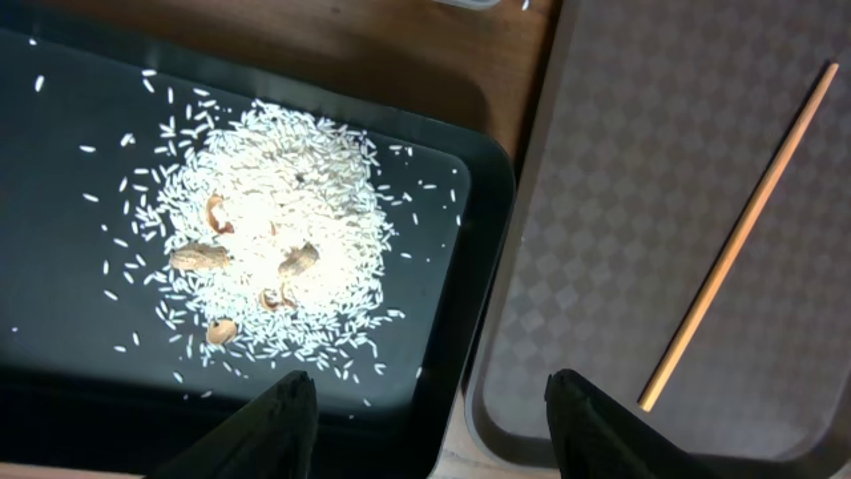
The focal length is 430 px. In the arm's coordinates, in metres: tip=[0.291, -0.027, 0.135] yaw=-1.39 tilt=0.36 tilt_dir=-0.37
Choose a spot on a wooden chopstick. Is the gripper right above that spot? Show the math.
Wooden chopstick: at (773, 174)
Where the gripper would land: (377, 264)
Gap right in the image ~ 0.245 m
Gap up in the image ~ 0.050 m
Image right, in the arm's axes = (cos(yaw), sin(yaw)) = (cos(-1.39), sin(-1.39)) = (0.180, -0.984)
Image up, in the arm's axes = (-sin(yaw), cos(yaw)) = (0.984, 0.180)
Move = gap right * image right + gap up * image up = 0.245 * (0.180, -0.984) + 0.050 * (0.984, 0.180) = (0.093, -0.232) m
Target = tip + move = (0.291, -0.027) + (0.093, -0.232) = (0.384, -0.259) m
Distance to move = sqrt(0.093**2 + (-0.232)**2) = 0.250 m
Lined up (within 0.02 m)? 0.250 >= 0.02, so no
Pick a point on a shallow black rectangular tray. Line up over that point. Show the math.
Shallow black rectangular tray: at (96, 421)
Where the gripper would land: (377, 264)
Gap right in the image ~ -0.139 m
Gap up in the image ~ -0.073 m
Image right, in the arm's axes = (cos(yaw), sin(yaw)) = (cos(-1.39), sin(-1.39)) = (0.180, -0.984)
Image up, in the arm's axes = (-sin(yaw), cos(yaw)) = (0.984, 0.180)
Move = gap right * image right + gap up * image up = -0.139 * (0.180, -0.984) + (-0.073) * (0.984, 0.180) = (-0.097, 0.124) m
Target = tip + move = (0.291, -0.027) + (-0.097, 0.124) = (0.194, 0.097) m
Distance to move = sqrt((-0.097)**2 + 0.124**2) = 0.157 m
Lined up to begin with (within 0.02 m)? 0.157 >= 0.02, so no
